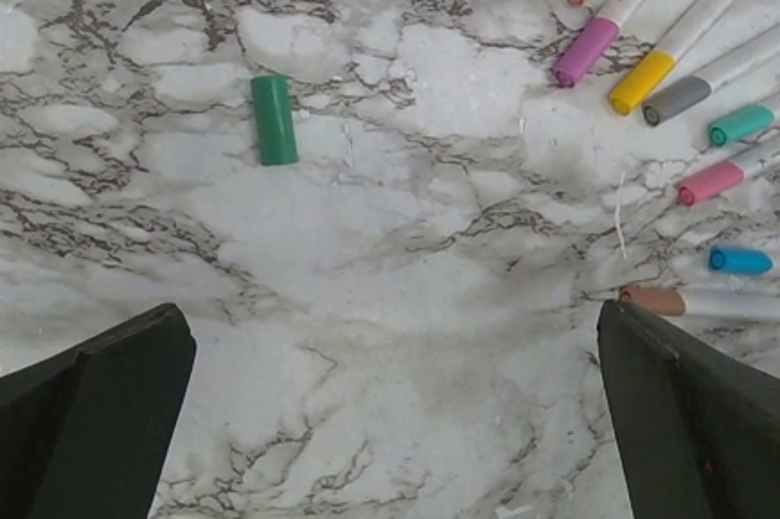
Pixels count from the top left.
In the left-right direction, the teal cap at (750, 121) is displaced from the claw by 6.3 inches right.
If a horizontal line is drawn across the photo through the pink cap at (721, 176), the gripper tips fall below it.
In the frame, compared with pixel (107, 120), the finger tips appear lower.
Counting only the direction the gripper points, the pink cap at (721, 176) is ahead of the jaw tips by 5.7 inches.
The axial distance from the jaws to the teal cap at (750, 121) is 6.5 inches.
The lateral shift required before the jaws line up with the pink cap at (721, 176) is 5.7 inches right.
